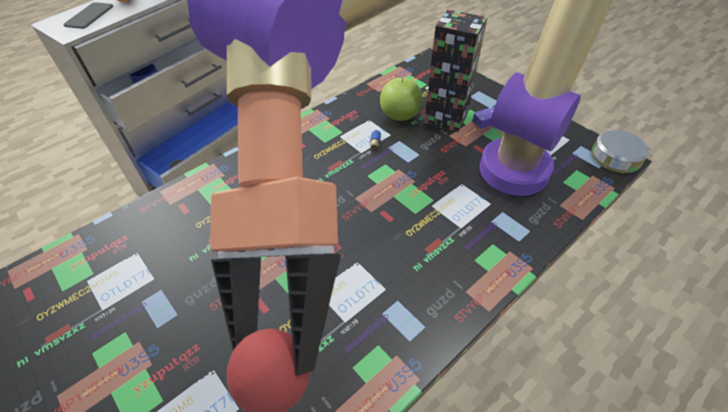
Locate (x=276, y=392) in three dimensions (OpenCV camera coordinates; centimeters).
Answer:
(-6.2, 13.3, 30.6)

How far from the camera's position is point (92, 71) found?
1.207 metres

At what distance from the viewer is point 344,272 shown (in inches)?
25.10

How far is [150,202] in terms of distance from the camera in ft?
2.412

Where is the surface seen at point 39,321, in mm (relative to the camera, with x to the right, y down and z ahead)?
(-448, 159, 593)

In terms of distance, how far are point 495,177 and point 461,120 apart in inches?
6.32

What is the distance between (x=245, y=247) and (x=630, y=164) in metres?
0.692

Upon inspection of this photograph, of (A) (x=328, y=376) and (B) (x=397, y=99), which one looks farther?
(B) (x=397, y=99)

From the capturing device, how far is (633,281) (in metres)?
1.438

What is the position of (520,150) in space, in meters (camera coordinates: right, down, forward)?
(0.251, -0.089, 0.688)

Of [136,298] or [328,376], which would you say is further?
[136,298]

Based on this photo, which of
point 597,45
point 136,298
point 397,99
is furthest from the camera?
point 597,45

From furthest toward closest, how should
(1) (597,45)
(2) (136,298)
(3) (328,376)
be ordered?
(1) (597,45), (2) (136,298), (3) (328,376)

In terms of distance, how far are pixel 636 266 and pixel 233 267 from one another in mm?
1541

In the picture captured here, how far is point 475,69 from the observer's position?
782mm

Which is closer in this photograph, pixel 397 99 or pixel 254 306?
pixel 254 306

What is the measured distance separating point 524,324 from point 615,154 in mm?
760

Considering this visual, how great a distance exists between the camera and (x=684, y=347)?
1.290 m

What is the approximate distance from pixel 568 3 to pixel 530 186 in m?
0.276

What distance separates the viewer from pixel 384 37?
2.530m

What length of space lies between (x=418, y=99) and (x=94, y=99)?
1.010 meters

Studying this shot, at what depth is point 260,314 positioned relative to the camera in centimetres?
59.5

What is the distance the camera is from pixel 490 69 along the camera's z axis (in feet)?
7.503
